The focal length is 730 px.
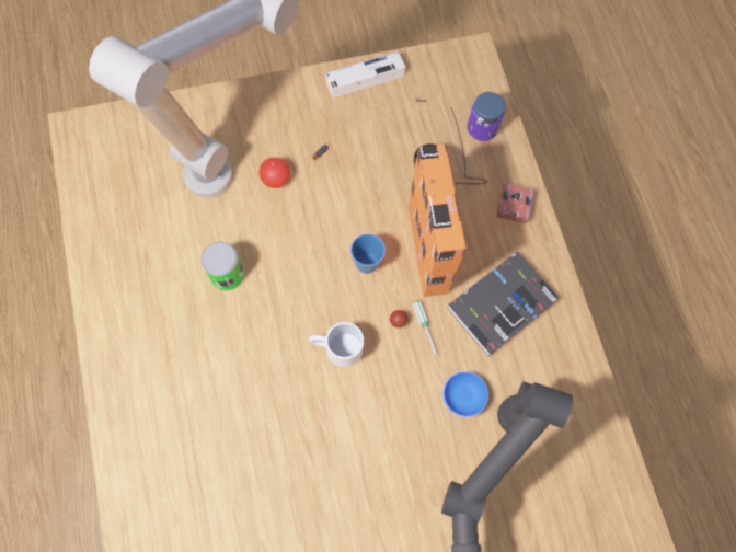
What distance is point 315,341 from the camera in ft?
5.026

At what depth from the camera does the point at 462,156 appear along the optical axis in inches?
67.70

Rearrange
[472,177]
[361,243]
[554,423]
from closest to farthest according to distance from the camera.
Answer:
[554,423]
[361,243]
[472,177]

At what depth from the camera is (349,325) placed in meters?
1.502

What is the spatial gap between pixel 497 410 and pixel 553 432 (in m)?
0.125

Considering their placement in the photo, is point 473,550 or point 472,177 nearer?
point 473,550

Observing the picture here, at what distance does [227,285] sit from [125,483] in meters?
0.438

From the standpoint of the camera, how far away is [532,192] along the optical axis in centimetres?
166.2

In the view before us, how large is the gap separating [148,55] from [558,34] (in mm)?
1932

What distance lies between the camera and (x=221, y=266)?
1.499 meters

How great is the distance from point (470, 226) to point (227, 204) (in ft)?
1.808

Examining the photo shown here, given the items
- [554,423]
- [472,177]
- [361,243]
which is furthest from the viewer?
[472,177]

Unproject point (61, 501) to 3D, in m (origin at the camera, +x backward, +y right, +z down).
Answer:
(-2.131, -0.871, 0.642)

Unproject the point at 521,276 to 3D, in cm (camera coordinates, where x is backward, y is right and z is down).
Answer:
(-160.0, 33.8, 0.1)

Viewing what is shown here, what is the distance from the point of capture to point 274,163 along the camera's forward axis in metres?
1.628

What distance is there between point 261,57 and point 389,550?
1.834 meters

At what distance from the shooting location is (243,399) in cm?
152.2

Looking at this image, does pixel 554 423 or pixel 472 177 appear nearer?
pixel 554 423

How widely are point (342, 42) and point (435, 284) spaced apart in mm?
1453

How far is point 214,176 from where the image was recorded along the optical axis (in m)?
1.592

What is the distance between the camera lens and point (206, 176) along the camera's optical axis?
1558 millimetres

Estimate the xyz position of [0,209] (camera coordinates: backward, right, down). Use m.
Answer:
(-2.420, -1.184, -0.214)

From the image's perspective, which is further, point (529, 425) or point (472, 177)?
point (472, 177)
